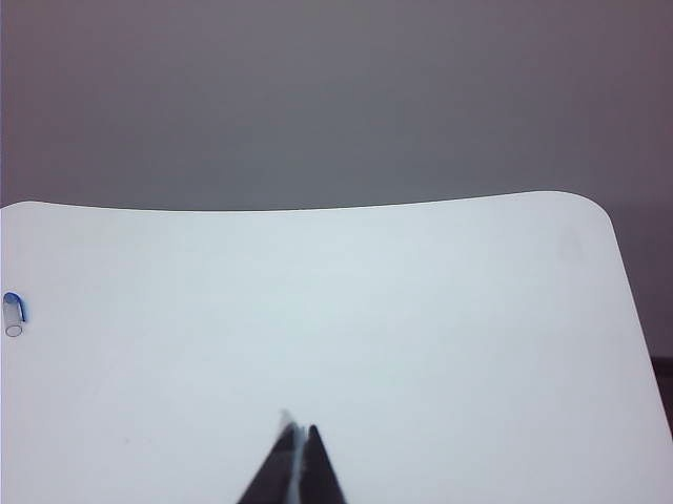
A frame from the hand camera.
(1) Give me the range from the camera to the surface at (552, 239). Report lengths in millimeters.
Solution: 411
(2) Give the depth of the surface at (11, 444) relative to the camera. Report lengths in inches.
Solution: 13.4
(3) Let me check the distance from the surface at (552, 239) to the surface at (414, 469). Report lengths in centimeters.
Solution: 23.4
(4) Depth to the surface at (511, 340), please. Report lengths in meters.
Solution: 0.341
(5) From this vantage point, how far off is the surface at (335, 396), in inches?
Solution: 13.0
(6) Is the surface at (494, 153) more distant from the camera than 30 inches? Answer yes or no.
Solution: No
